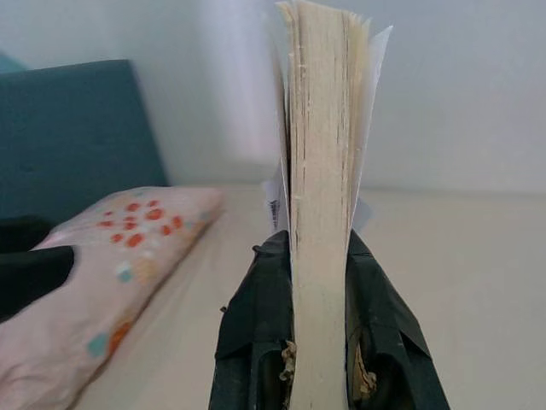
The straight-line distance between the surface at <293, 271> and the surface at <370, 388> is 0.027 m.
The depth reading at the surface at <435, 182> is 0.873 m.
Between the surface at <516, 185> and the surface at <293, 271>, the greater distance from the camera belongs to the surface at <516, 185>.
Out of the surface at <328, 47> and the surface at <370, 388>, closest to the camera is the surface at <370, 388>.
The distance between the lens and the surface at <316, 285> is 0.077 m.
